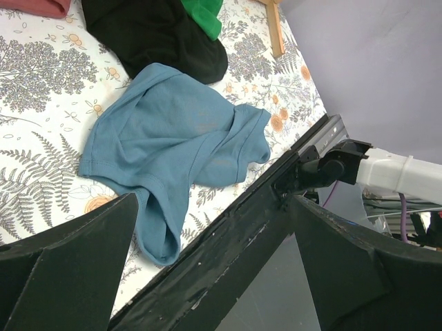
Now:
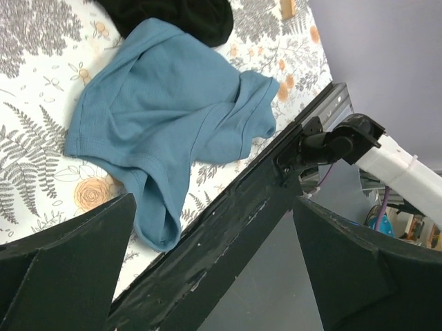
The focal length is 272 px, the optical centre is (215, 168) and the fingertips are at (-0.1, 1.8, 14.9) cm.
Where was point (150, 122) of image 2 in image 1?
[153, 148]
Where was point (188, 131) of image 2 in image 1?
[187, 155]
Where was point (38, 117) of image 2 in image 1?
[58, 143]
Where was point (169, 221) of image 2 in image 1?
[170, 237]
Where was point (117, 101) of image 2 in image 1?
[125, 130]
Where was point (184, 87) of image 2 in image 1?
[183, 118]
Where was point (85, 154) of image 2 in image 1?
[95, 174]
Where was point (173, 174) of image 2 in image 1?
[173, 193]
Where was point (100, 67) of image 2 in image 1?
[111, 102]
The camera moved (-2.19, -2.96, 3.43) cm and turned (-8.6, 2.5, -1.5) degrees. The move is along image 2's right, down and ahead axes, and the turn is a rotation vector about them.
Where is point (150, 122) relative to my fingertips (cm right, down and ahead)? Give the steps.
In image 1: (153, 148)
Lens distortion: small
Without the rotation = (153, 148) rotated by (8.6, -2.5, 1.5) degrees = (140, 104)
Shift in y = 104 - 122 = -18 px
Pixels from centre = 104 - 168 = -64 px
Depth = (focal length * move down - pixels from centre * move ahead) / shift = (272 * (-2.96) - (-64) * 3.43) / (-18) = (-805.12 - (-219.52)) / (-18) = -585.6 / (-18) = 32.5 cm
Right of the camera = (x - centre x) * depth / focal length = (150 - 215) * 32.5 / 272 = -7.8 cm
Down from the camera = (y - centre y) * depth / focal length = (122 - 168) * 32.5 / 272 = -5.5 cm
Offset = (right, down, depth) - fingertips = (-7.8, -5.5, 32.5) - (-0.1, 1.8, 14.9) = (-7.7, -7.3, 17.6) cm
Would the fingertips close on that exact spot? no
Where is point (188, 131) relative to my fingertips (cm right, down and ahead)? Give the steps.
In image 1: (187, 155)
Lens distortion: small
Without the rotation = (187, 155) rotated by (8.6, -2.5, 1.5) degrees = (175, 112)
Shift in y = 112 - 131 = -19 px
Pixels from centre = 112 - 168 = -56 px
Depth = (focal length * move down - pixels from centre * move ahead) / shift = (272 * (-2.96) - (-56) * 3.43) / (-19) = (-805.12 - (-192.08)) / (-19) = -613.04 / (-19) = 32.3 cm
Right of the camera = (x - centre x) * depth / focal length = (188 - 215) * 32.3 / 272 = -3.2 cm
Down from the camera = (y - centre y) * depth / focal length = (131 - 168) * 32.3 / 272 = -4.4 cm
Offset = (right, down, depth) - fingertips = (-3.2, -4.4, 32.3) - (-0.1, 1.8, 14.9) = (-3.1, -6.2, 17.4) cm
Would the fingertips close on that exact spot? no
